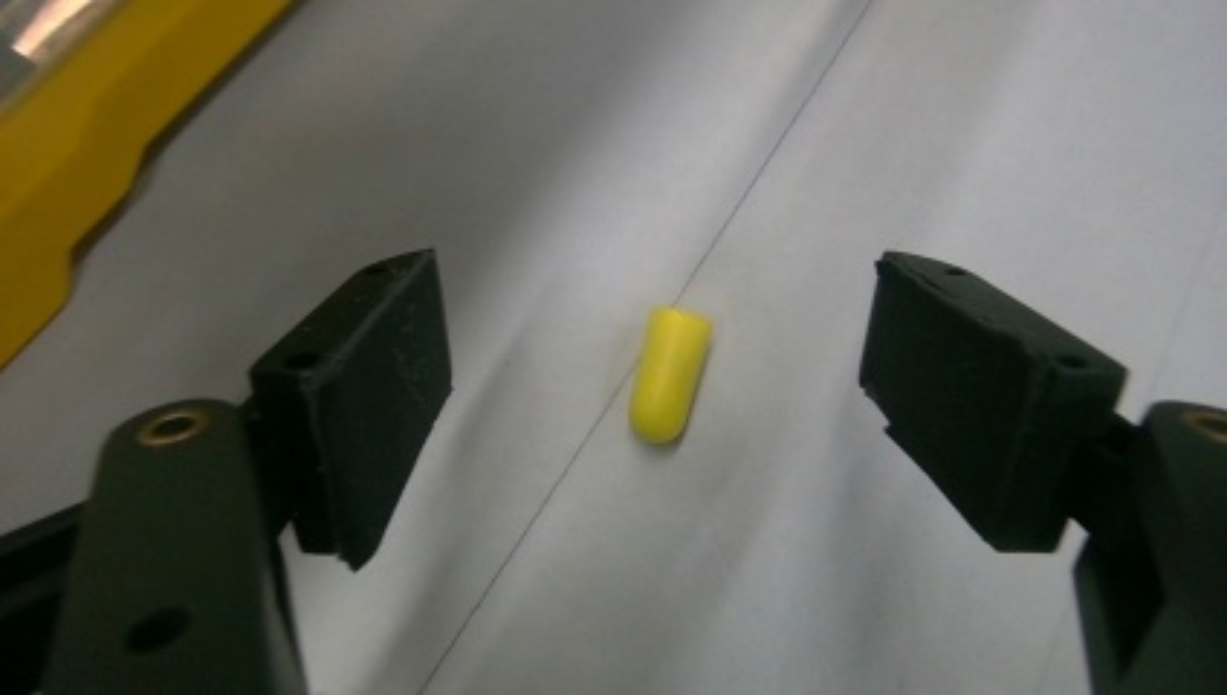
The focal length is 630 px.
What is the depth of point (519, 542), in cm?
11.6
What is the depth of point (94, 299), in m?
0.127
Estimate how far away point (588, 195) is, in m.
0.138
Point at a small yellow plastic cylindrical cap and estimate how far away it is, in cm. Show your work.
Position in the image: (669, 375)
Endpoints: (650, 445), (685, 311)
Span in pixels = √((685 − 650)² + (445 − 311)²) = 138 px
Physical span ≈ 2.6 cm
Depth = focal length × physical span ÷ span in pixels = 630 × 2.6 ÷ 138 = 11.9 cm
